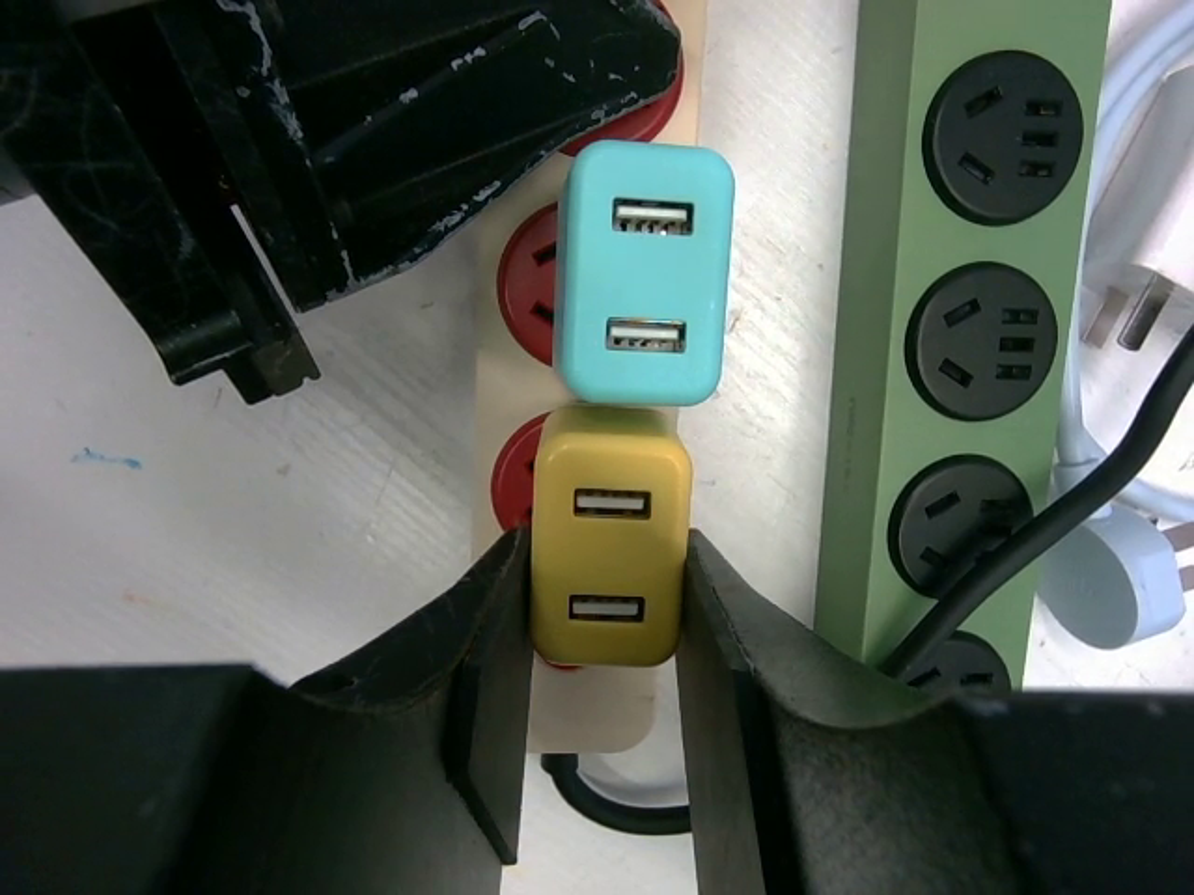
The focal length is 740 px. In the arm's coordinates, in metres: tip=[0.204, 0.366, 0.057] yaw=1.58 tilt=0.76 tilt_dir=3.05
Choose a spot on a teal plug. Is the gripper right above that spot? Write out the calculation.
Teal plug: pixel (648, 206)
Spot straight below the gripper: (605, 547)
Offset right in the image ≈ 0.005 m
Offset up in the image ≈ 0.061 m
Image right, in the arm's axes = (cos(yaw), sin(yaw)) = (cos(1.58), sin(1.58)) = (-0.009, 1.000)
Image up, in the arm's axes = (-sin(yaw), cos(yaw)) = (-1.000, -0.009)
Move = offset right × image right + offset up × image up = 0.005 × (-0.009, 1.000) + 0.061 × (-1.000, -0.009) = (-0.061, 0.004) m
Target = tip + move = (0.204, 0.366) + (-0.061, 0.004) = (0.143, 0.370) m
Length of the move = √((-0.061)² + 0.004²) = 0.061 m
Lined up (within 0.02 m)? 0.061 ≥ 0.02, so no
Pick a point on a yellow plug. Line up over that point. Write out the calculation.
Yellow plug: pixel (610, 465)
Spot straight below the gripper: (605, 547)
Offset right in the image ≈ -0.001 m
Offset up in the image ≈ 0.021 m
Image right, in the arm's axes = (cos(yaw), sin(yaw)) = (cos(1.58), sin(1.58)) = (-0.009, 1.000)
Image up, in the arm's axes = (-sin(yaw), cos(yaw)) = (-1.000, -0.009)
Move = offset right × image right + offset up × image up = -0.001 × (-0.009, 1.000) + 0.021 × (-1.000, -0.009) = (-0.021, -0.001) m
Target = tip + move = (0.204, 0.366) + (-0.021, -0.001) = (0.183, 0.365) m
Length of the move = √((-0.021)² + (-0.001)²) = 0.021 m
Lined up to begin with (within 0.02 m)? 0.021 ≥ 0.02, so no
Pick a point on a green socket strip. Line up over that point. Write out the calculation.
Green socket strip: pixel (967, 150)
Spot straight below the gripper: (605, 547)
Offset right in the image ≈ 0.082 m
Offset up in the image ≈ 0.084 m
Image right, in the arm's axes = (cos(yaw), sin(yaw)) = (cos(1.58), sin(1.58)) = (-0.009, 1.000)
Image up, in the arm's axes = (-sin(yaw), cos(yaw)) = (-1.000, -0.009)
Move = offset right × image right + offset up × image up = 0.082 × (-0.009, 1.000) + 0.084 × (-1.000, -0.009) = (-0.085, 0.081) m
Target = tip + move = (0.204, 0.366) + (-0.085, 0.081) = (0.119, 0.447) m
Length of the move = √((-0.085)² + 0.081²) = 0.117 m
Lined up to begin with (within 0.02 m)? 0.117 ≥ 0.02, so no
